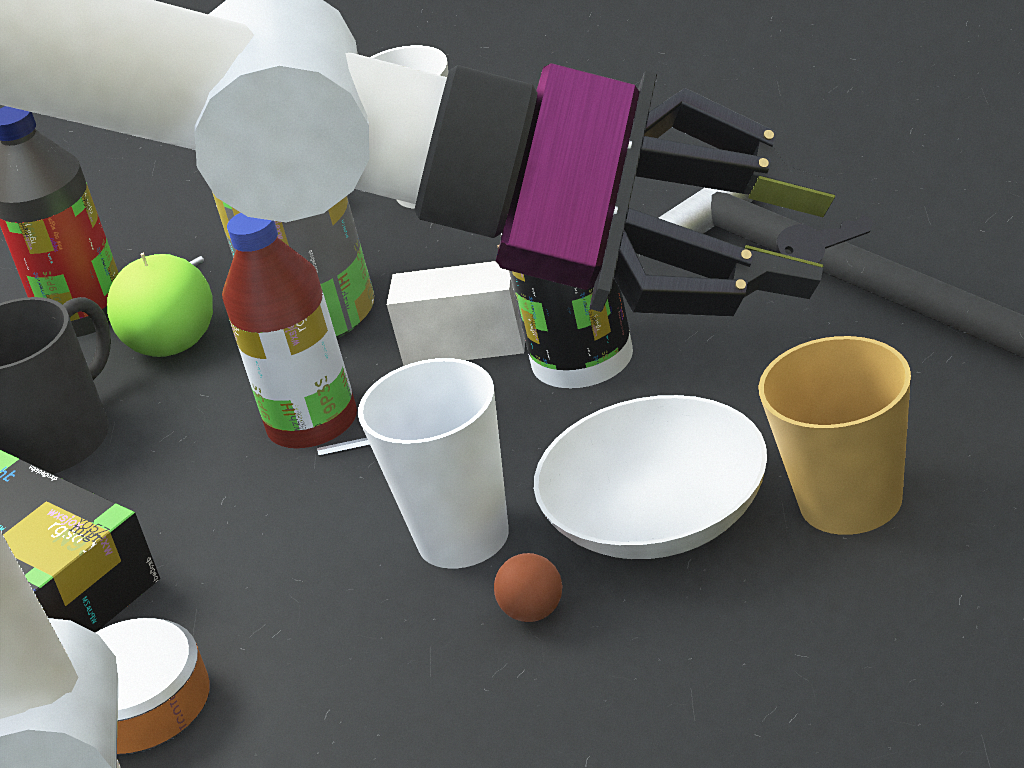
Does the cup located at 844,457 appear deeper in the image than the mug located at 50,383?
Nope
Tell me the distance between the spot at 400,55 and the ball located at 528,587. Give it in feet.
About 2 feet
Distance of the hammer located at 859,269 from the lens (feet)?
About 5 feet
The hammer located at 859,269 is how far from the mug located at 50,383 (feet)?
About 2 feet
